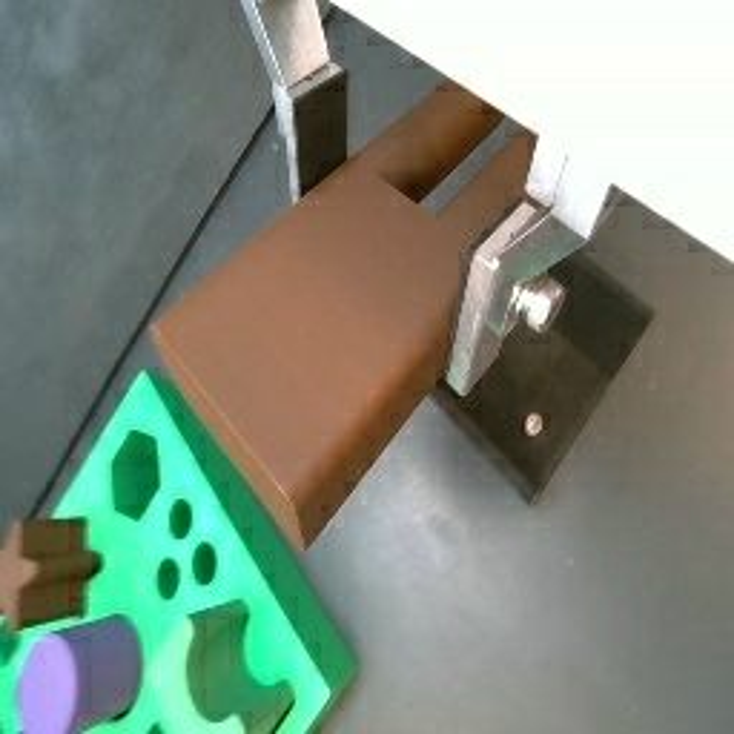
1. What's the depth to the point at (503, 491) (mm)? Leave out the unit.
292
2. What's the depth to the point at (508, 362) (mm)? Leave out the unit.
296
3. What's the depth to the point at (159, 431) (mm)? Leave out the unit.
336
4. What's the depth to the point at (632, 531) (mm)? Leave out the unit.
263
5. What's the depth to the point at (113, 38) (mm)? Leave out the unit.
356
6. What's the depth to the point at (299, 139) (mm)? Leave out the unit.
150
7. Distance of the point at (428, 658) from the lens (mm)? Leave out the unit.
292
